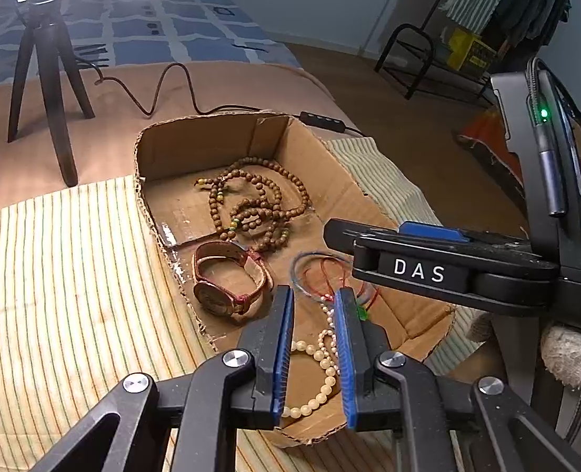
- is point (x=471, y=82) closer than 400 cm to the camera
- Yes.
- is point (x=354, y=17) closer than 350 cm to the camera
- Yes.
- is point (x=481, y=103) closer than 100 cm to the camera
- No.
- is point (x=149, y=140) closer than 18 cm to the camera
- No.
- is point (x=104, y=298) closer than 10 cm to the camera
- No.
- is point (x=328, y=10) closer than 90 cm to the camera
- No.
